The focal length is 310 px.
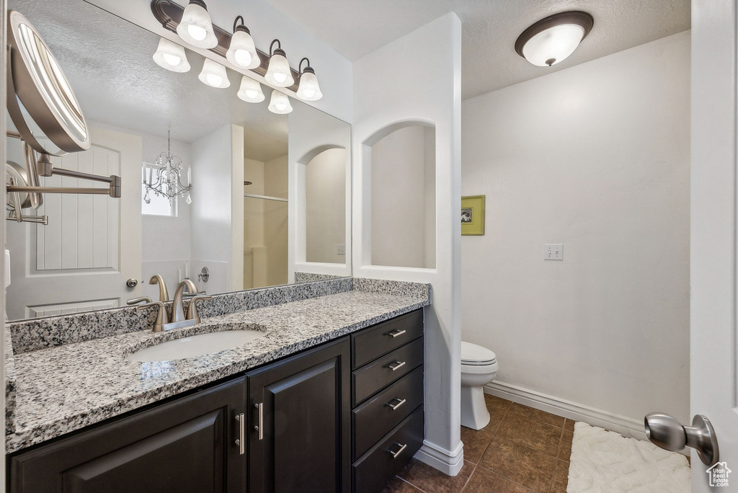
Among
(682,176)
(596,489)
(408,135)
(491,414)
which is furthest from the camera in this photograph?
(408,135)

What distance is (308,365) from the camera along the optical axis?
104cm

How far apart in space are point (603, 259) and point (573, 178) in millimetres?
578

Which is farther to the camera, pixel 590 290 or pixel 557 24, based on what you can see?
pixel 590 290

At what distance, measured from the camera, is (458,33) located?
166 cm

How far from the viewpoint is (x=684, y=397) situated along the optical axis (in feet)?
5.81

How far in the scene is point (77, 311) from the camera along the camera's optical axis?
1.02m

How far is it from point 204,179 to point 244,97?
486mm

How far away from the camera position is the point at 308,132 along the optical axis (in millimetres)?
1835

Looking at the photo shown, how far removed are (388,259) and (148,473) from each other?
2088 mm

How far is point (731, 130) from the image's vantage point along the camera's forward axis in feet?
1.23

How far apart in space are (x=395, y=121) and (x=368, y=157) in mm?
320

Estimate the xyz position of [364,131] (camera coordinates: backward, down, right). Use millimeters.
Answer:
(-2000, -752, -31)

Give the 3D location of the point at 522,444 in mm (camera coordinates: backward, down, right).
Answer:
(-1813, 1173, 908)

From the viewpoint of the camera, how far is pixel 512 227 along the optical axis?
235 centimetres

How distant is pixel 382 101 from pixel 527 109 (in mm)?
1183

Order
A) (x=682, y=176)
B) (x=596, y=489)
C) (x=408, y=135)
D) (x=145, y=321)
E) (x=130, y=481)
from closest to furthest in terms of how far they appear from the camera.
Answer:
(x=130, y=481), (x=145, y=321), (x=596, y=489), (x=682, y=176), (x=408, y=135)

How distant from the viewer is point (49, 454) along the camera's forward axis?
1.85ft

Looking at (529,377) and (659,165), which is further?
(529,377)

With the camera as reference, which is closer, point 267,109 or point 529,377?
point 267,109

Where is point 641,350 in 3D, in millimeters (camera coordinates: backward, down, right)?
(-1889, 643, 1680)

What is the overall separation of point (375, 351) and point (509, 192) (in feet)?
5.66

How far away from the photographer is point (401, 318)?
1.49 m
